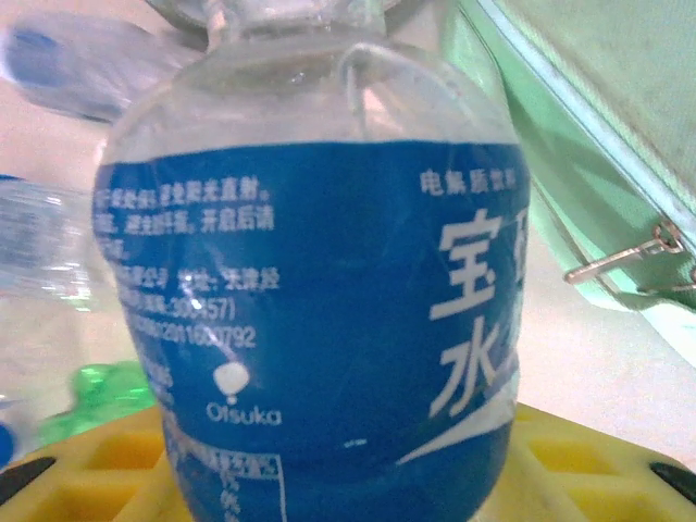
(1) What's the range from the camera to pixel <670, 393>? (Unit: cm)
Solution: approximately 20.4 centimetres
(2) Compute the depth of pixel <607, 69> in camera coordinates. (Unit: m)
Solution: approximately 0.138 metres
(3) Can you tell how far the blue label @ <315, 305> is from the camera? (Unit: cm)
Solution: approximately 4.8 centimetres
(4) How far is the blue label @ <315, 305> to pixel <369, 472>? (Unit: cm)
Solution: approximately 2.1 centimetres
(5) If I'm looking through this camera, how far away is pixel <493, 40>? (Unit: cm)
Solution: approximately 16.6 centimetres
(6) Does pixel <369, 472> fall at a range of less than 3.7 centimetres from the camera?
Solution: no
